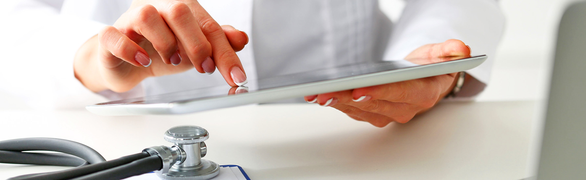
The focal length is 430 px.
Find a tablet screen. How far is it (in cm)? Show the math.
Pixel: (284, 79)
Opposite edges: (102, 103), (468, 56)
Size in pixels = √((468 − 102)² + (103 − 56)²) = 369 px
Real size ≈ 24.0 cm
Depth = focal length × real size / size in pixels = 430 × 24.0 / 369 = 28.0 cm
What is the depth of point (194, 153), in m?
0.273
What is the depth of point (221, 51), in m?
0.368
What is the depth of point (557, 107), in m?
0.144
